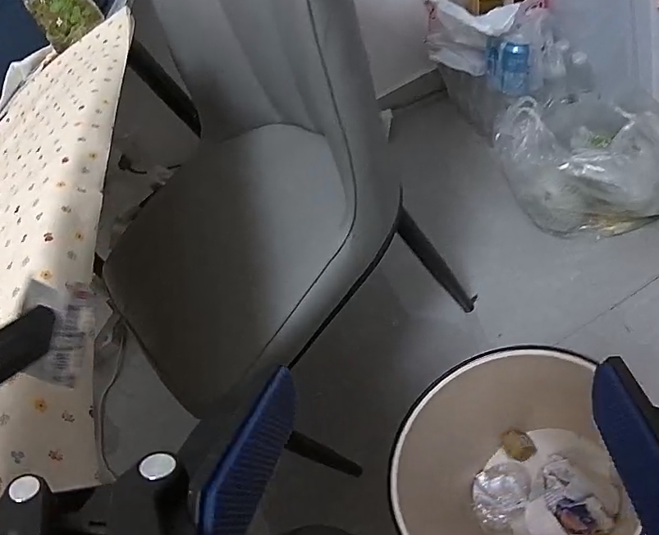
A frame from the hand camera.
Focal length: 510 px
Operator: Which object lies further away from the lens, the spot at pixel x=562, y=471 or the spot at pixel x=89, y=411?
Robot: the spot at pixel x=562, y=471
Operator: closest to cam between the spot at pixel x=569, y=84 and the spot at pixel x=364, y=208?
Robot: the spot at pixel x=364, y=208
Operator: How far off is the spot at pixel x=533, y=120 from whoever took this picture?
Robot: 0.820 m
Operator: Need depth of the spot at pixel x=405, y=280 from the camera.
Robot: 1.057 m
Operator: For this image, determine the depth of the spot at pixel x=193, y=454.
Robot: 0.085 m
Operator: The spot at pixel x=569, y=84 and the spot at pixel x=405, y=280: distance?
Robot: 0.540 m
